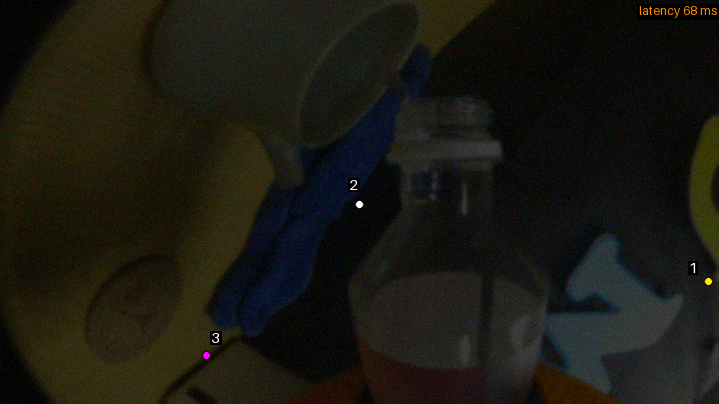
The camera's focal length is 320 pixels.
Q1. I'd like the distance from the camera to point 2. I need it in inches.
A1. Approximately 14.7 inches.

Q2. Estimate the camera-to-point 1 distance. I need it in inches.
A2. Approximately 10.0 inches.

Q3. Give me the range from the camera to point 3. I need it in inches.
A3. Approximately 10.7 inches.

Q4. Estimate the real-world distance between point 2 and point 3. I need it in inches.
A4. Approximately 10.8 inches.

